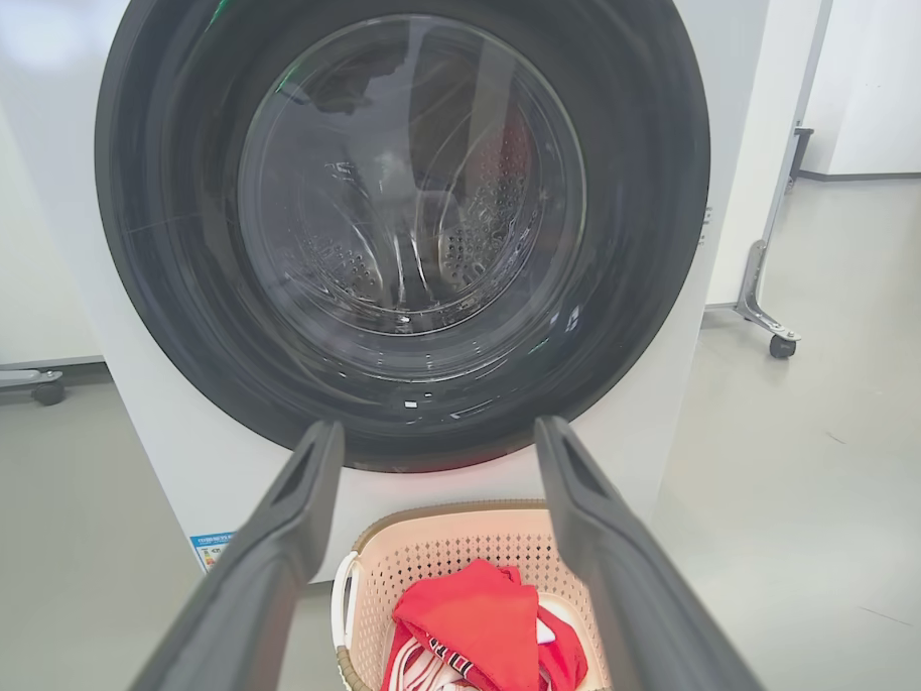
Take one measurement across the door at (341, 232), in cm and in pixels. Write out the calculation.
Actual size: about 44.8 cm
Edge pixels: (105, 232), (698, 232)
Apparent size = 698 - 105 = 593 px
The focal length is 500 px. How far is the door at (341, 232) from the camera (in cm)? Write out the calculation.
Distance from the camera = focal length * actual size / apparent size = 500 * 44.8 / 593 = 37.8 cm
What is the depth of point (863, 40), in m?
2.40
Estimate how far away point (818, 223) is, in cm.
200.3
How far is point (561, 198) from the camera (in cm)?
43.3
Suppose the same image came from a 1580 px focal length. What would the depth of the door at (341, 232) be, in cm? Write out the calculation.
Distance from the camera = focal length * actual size / apparent size = 1580 * 44.8 / 593 = 119.4 cm
